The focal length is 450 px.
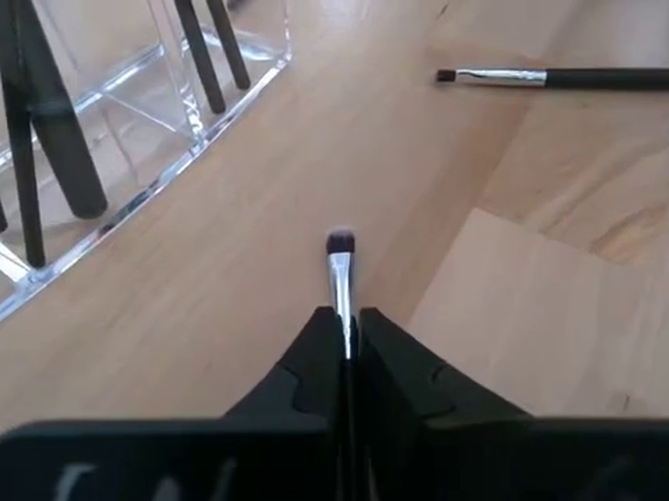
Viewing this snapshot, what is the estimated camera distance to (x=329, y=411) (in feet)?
0.20

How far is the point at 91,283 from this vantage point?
0.459ft

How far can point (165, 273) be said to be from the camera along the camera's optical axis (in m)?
0.14

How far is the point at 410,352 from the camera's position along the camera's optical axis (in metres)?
0.08

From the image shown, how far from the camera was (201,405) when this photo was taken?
118 mm

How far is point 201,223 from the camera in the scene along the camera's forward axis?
151mm

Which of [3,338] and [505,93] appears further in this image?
[505,93]

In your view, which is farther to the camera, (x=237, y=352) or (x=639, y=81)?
(x=639, y=81)

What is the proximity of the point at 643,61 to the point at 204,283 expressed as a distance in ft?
0.61

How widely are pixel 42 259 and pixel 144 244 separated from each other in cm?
3.4

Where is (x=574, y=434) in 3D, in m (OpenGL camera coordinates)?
(0.018, -0.014, -0.035)

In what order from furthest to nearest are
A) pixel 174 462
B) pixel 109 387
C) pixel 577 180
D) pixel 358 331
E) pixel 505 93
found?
pixel 505 93, pixel 577 180, pixel 109 387, pixel 358 331, pixel 174 462

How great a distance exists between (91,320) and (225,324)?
0.04 metres

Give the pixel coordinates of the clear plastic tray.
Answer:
(109, 181)

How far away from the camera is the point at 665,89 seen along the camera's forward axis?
0.17 m

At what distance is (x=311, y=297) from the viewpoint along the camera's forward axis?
0.14 m

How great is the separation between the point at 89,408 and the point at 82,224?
65mm

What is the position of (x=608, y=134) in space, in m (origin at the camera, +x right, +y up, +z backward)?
(0.096, 0.041, -0.164)
